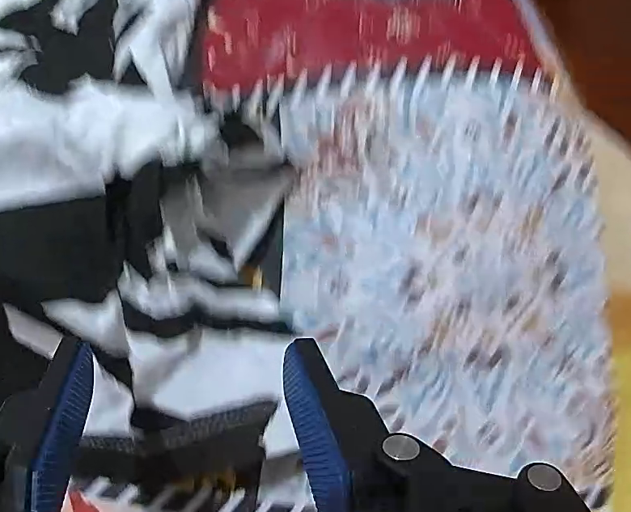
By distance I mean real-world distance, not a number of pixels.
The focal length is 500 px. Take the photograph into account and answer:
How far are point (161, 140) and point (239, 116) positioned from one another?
0.115 feet

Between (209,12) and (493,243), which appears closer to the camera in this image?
(493,243)

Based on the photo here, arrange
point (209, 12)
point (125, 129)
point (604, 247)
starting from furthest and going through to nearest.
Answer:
1. point (209, 12)
2. point (125, 129)
3. point (604, 247)

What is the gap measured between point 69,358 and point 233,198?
0.357ft

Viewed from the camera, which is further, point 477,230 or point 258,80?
point 258,80

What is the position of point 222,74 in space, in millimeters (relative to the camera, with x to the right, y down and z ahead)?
(-39, -80, 206)

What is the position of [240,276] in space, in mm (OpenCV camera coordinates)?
(-27, 7, 181)

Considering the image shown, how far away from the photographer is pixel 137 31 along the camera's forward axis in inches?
7.82

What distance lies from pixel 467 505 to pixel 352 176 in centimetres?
13.3

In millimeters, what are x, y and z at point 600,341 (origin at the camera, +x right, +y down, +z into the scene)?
(102, 30, 152)

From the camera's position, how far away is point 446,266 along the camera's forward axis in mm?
170

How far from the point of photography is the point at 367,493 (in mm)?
76

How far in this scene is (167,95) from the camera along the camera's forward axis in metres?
0.193

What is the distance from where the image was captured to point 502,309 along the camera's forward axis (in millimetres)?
161

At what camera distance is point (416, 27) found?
0.199m

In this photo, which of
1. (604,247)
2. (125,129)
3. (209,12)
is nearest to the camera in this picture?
(604,247)

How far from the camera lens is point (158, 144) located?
0.181m

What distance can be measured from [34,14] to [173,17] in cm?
10.9

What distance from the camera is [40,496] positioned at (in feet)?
0.211

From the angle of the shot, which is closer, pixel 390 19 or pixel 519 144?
pixel 519 144

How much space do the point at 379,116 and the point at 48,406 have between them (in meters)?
0.154

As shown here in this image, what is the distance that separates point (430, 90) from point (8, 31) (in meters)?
0.241

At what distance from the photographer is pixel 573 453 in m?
0.140
